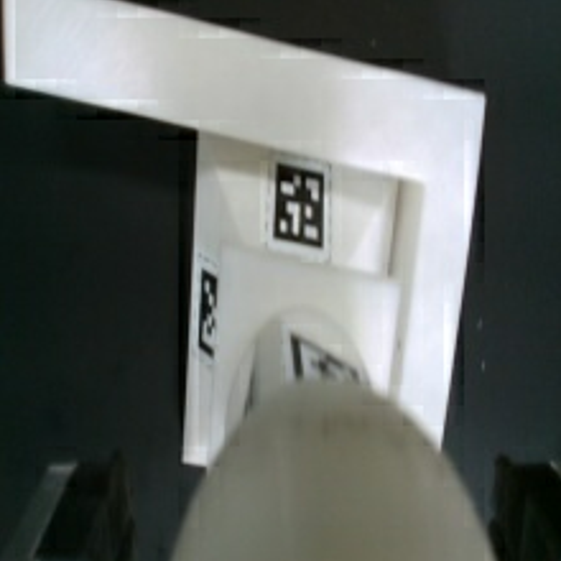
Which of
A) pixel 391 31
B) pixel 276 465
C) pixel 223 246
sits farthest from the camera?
pixel 391 31

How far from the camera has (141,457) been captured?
19.5 centimetres

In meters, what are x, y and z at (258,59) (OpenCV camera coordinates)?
(-0.008, -0.044, 0.142)

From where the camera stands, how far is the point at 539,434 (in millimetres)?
203

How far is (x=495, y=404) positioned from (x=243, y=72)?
15.3cm

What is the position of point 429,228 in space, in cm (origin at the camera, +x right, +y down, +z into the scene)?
(5.8, -1.1, 15.5)

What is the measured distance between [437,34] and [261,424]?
0.472ft

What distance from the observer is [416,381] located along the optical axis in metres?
0.163

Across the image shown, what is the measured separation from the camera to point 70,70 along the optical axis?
0.140 meters

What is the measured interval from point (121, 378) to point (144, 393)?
0.036 ft

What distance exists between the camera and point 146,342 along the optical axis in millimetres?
187

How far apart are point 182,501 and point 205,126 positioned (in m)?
0.109

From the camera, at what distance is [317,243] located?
0.521ft

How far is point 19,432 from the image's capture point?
7.51 inches

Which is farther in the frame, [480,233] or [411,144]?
[480,233]

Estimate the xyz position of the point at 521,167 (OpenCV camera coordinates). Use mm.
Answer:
(110, -29, 183)

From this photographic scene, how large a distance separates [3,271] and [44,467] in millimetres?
55

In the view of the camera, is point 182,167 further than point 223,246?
Yes

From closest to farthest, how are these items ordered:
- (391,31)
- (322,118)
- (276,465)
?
(276,465), (322,118), (391,31)

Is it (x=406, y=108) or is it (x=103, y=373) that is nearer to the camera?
(x=406, y=108)

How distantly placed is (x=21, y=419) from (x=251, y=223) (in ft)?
0.407

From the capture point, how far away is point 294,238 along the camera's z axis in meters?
0.158

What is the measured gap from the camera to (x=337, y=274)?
12.1 centimetres
